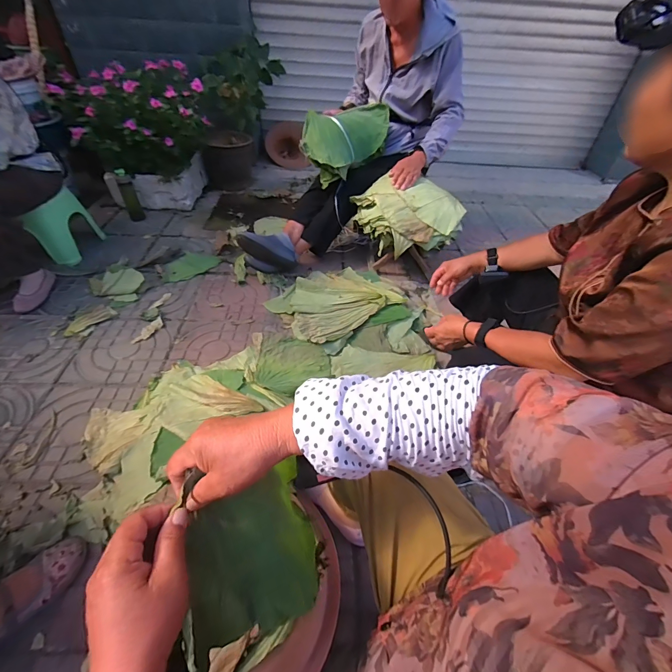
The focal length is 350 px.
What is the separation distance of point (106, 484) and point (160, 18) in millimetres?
2454

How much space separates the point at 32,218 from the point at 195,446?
163.5cm

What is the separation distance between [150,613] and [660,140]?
821 millimetres

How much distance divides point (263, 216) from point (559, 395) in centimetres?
197.4

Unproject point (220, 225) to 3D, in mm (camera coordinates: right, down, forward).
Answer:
(-632, -602, 1898)

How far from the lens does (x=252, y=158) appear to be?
2.354 m

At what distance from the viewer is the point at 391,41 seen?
1.404 metres

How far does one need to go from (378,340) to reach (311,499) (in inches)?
24.56

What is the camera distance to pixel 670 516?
0.577 feet

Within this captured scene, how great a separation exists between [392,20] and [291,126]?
1.269 m

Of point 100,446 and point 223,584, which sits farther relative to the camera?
point 100,446

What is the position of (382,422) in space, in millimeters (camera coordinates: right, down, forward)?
(44, 81, 325)

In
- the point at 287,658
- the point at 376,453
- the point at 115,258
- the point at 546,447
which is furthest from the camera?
the point at 115,258

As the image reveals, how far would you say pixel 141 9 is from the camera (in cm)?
194.5

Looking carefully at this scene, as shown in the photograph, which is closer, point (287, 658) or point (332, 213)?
point (287, 658)

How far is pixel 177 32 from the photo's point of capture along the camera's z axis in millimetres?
1989

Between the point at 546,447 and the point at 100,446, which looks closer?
the point at 546,447

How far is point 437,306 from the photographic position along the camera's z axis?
151.3cm

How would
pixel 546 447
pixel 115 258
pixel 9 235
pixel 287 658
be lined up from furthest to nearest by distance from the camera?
pixel 115 258
pixel 9 235
pixel 287 658
pixel 546 447

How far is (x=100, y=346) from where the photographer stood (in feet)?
4.037

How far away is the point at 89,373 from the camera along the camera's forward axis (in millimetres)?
1152

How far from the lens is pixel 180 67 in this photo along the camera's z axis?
1.850m

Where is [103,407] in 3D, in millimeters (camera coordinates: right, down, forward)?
(-706, 217, 1052)
